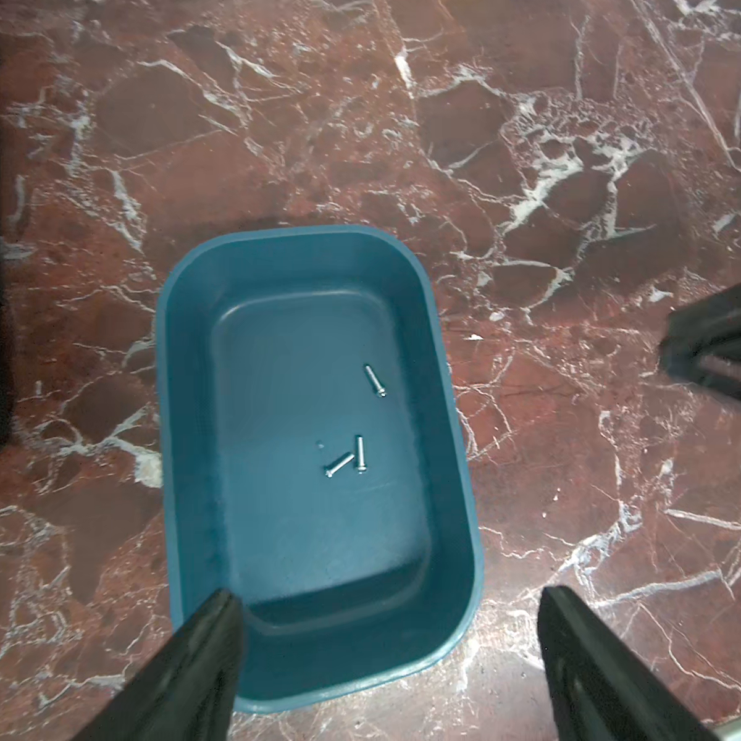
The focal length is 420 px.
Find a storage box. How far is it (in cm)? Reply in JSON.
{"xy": [188, 397], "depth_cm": 25.1}
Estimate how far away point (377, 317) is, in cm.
32.2
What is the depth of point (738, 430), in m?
0.354
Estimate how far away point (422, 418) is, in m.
0.298
